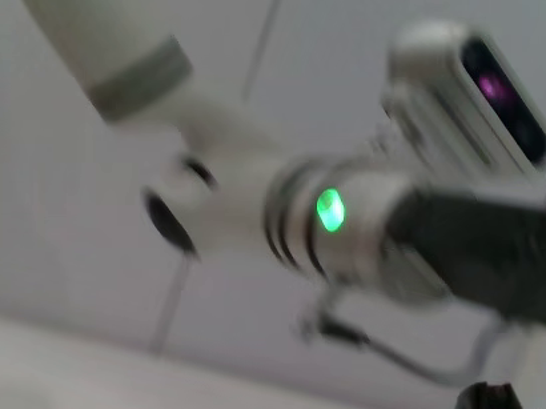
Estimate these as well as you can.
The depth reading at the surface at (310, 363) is 69.1 cm.
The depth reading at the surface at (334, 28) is 65.9 cm.
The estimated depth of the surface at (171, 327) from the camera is 66.8 cm.
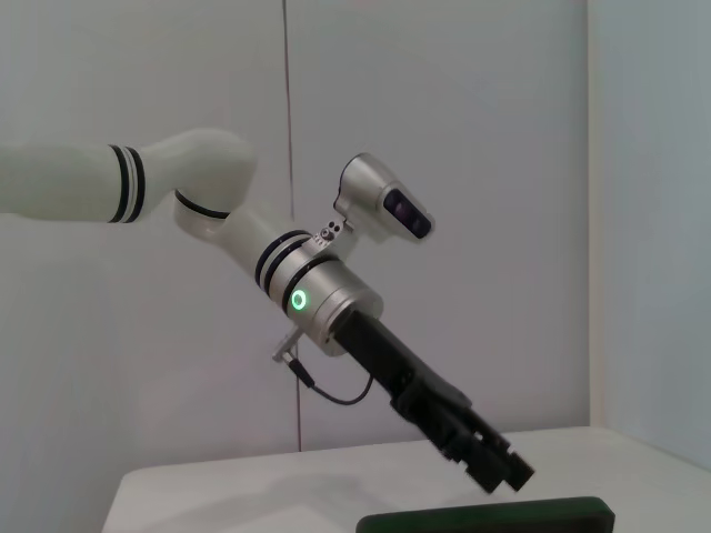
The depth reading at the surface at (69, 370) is 64.1 cm.
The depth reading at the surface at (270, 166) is 66.0 cm.
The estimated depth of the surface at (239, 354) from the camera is 67.1 cm.
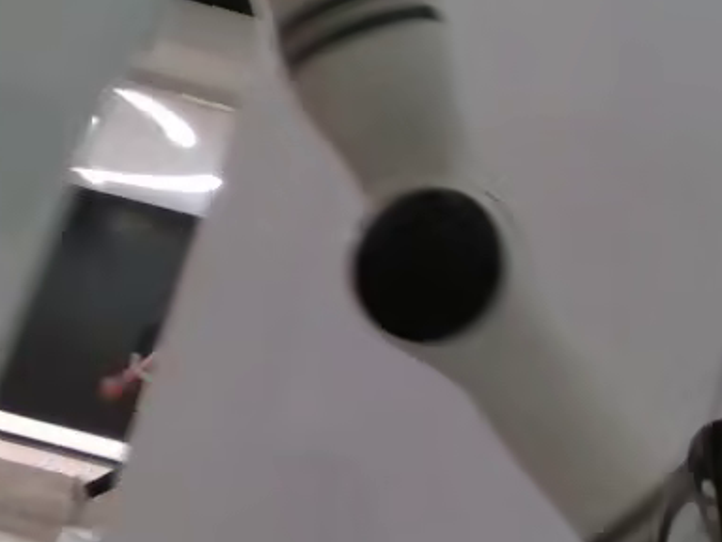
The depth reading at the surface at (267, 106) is 74.5 cm.
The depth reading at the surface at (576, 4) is 73.9 cm.
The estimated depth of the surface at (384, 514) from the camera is 67.8 cm.
